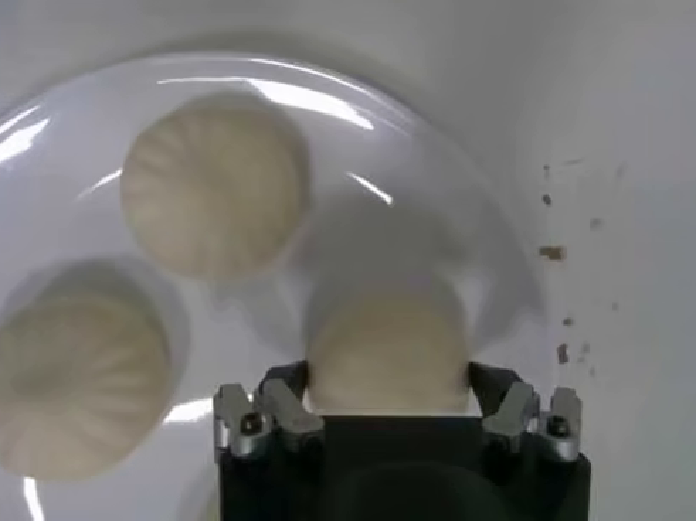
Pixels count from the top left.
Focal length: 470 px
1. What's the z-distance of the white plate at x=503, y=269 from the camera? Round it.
0.23 meters
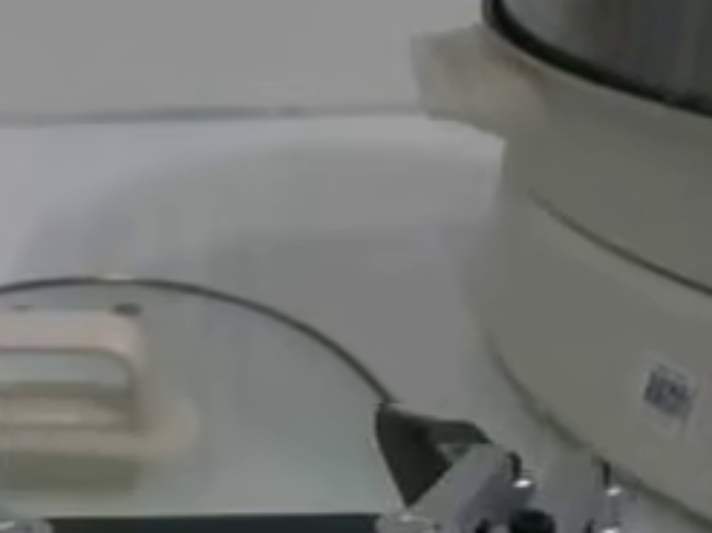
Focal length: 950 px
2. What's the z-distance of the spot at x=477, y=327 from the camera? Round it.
0.46 meters
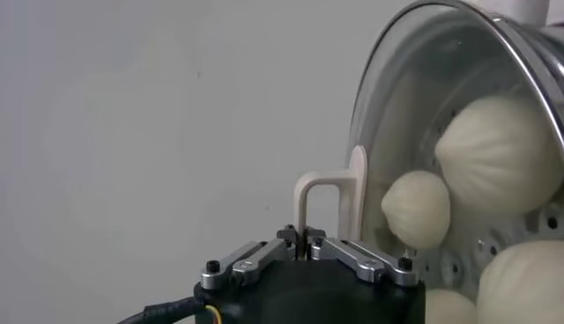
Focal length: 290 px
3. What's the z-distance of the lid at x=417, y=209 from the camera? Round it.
0.27 meters
